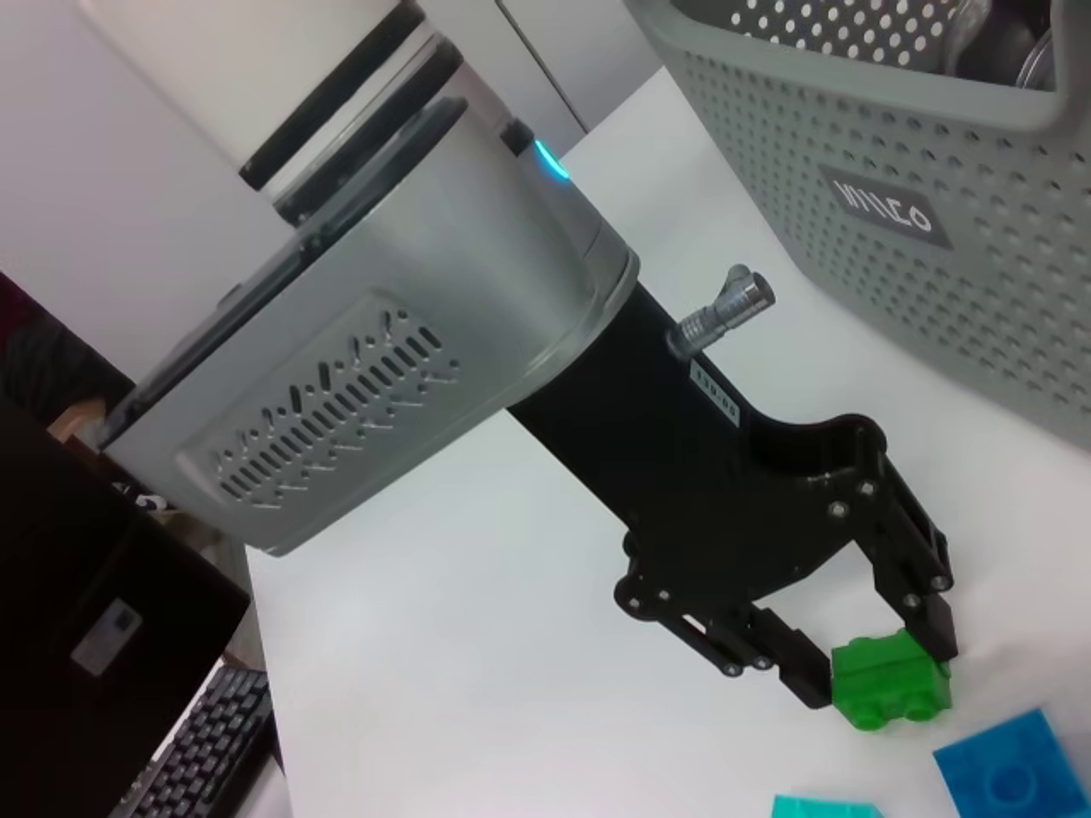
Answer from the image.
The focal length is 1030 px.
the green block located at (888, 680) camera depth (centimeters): 30.2
